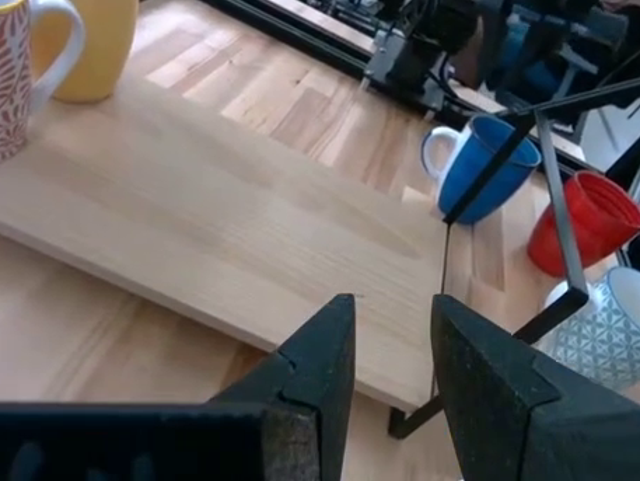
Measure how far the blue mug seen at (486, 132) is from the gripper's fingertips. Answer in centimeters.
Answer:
The blue mug seen at (486, 132) is 42.2 cm away.
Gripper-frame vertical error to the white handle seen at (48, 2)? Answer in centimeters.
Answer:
The gripper's vertical error to the white handle seen at (48, 2), expressed in its own frame, is 9.4 cm up.
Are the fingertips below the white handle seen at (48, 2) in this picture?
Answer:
Yes.
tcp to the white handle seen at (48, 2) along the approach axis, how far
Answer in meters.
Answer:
The white handle seen at (48, 2) is 0.192 m ahead.
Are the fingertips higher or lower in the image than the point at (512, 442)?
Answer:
In the image, the fingertips appear higher than the point at (512, 442).
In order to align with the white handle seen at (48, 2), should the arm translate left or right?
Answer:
I'd say left.
